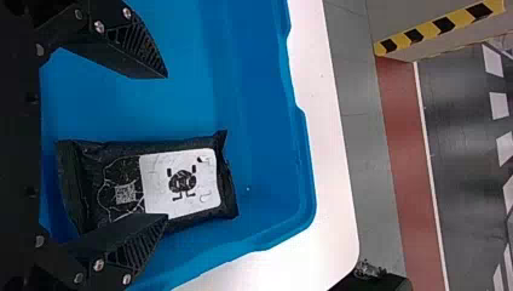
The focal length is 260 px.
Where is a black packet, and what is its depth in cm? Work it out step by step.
Pixel: (155, 177)
Endpoints: (61, 189), (232, 179)
Span in the image = sqrt((232 - 61)^2 + (189 - 179)^2) = 171 px
Real span ≈ 13.9 cm
Distance from the camera = focal length * real span / span in the image = 260 * 13.9 / 171 = 21.1 cm
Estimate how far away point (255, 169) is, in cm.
31.0
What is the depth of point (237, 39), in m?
0.304
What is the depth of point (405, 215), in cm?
238.2
